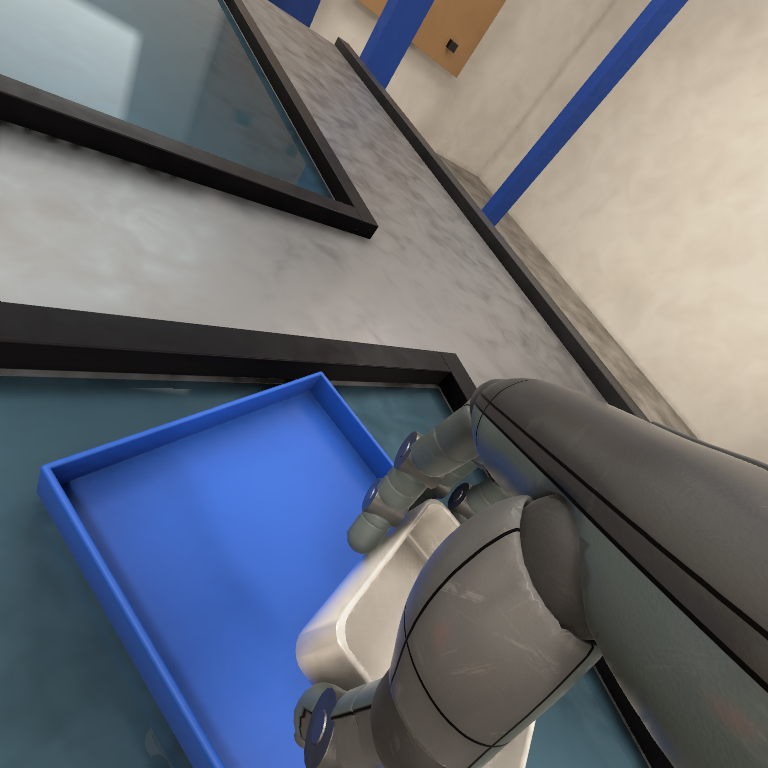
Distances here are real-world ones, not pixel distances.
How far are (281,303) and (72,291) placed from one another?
19.5 centimetres

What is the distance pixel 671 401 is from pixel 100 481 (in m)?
5.27

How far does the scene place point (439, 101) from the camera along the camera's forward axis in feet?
17.03

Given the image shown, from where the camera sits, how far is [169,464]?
0.965 ft

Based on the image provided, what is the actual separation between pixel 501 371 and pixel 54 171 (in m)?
0.61

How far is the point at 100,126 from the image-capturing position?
1.493 ft

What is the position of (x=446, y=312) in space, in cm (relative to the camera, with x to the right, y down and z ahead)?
(10.4, -11.8, 72.3)

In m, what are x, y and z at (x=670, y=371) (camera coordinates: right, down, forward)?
(2.962, -0.129, 4.510)

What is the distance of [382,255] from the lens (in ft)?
2.36

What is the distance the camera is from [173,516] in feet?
0.90

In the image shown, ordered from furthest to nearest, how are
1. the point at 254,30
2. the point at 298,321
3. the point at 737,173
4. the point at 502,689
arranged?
the point at 737,173 > the point at 254,30 > the point at 298,321 > the point at 502,689

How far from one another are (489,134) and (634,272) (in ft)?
8.94

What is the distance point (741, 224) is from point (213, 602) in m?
5.44

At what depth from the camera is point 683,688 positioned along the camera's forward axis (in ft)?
0.17

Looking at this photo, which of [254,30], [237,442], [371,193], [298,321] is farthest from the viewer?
[254,30]

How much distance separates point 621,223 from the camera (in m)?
4.90

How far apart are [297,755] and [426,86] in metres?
5.98

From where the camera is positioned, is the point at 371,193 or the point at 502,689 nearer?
the point at 502,689

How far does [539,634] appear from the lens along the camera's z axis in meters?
0.08

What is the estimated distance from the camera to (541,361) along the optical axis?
0.83 m

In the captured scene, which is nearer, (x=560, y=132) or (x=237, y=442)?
(x=237, y=442)

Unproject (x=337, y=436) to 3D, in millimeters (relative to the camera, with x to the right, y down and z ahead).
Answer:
(-42, 48, 397)

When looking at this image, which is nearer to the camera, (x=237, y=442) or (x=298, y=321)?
(x=237, y=442)
